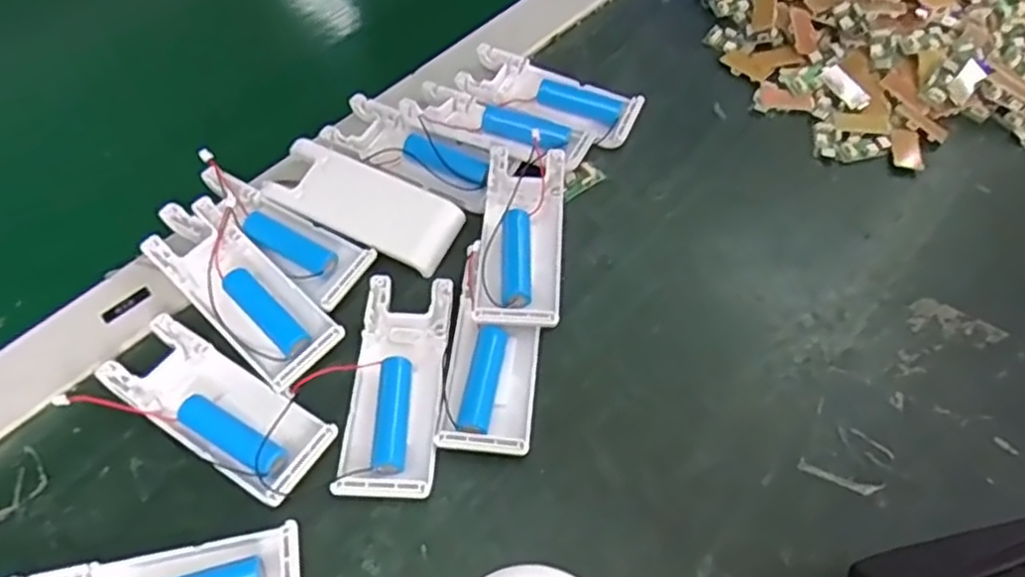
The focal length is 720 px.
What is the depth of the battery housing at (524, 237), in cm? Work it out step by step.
Edges: (504, 148), (496, 323)
True span ≈ 8.6 cm
Apparent span = √((504 - 496)² + (323 - 148)²) = 175 px
Distance from the camera = focal length × true span / apparent span = 720 × 8.6 / 175 = 35.4 cm
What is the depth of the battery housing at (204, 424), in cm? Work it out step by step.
Edges: (107, 361), (288, 493)
True span ≈ 9.6 cm
Apparent span = √((288 - 107)² + (493 - 361)²) = 224 px
Distance from the camera = focal length × true span / apparent span = 720 × 9.6 / 224 = 30.9 cm
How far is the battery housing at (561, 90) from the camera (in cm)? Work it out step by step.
Edges: (454, 79), (627, 139)
True span ≈ 10.8 cm
Apparent span = √((627 - 454)² + (139 - 79)²) = 183 px
Distance from the camera = focal length × true span / apparent span = 720 × 10.8 / 183 = 42.5 cm
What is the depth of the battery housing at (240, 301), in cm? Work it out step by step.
Edges: (161, 208), (315, 363)
True span ≈ 10.2 cm
Apparent span = √((315 - 161)² + (363 - 208)²) = 218 px
Distance from the camera = focal length × true span / apparent span = 720 × 10.2 / 218 = 33.7 cm
